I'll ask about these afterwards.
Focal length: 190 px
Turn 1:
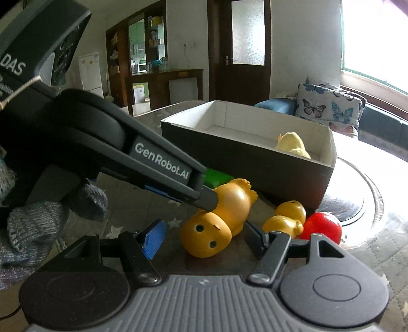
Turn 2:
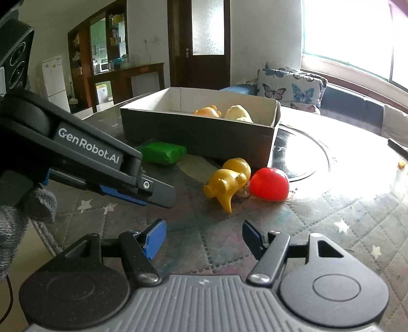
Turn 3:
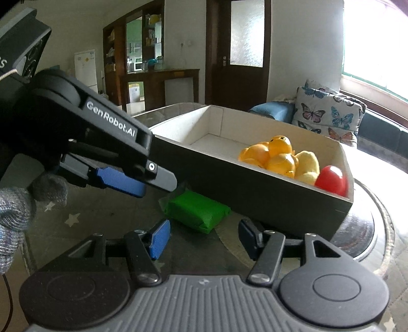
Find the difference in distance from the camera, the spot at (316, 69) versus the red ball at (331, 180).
approximately 126.0 cm
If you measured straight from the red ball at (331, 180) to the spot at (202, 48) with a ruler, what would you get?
approximately 256.9 cm
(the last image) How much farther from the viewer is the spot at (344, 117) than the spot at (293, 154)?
approximately 95.4 cm
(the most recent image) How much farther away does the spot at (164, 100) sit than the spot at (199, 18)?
approximately 107.1 cm
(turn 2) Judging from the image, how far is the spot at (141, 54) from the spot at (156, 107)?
approximately 263.6 cm
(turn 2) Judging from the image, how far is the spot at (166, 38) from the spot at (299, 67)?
approximately 173.0 cm
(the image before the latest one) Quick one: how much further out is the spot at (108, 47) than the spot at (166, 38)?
approximately 54.8 cm
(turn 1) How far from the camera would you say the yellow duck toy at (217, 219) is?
approximately 17.0 cm
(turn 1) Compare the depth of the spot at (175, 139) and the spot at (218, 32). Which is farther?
the spot at (218, 32)
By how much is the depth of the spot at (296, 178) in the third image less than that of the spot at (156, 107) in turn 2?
22.4 cm
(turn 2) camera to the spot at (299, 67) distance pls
approximately 157.0 cm
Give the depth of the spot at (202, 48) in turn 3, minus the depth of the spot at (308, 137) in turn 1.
172.2 cm
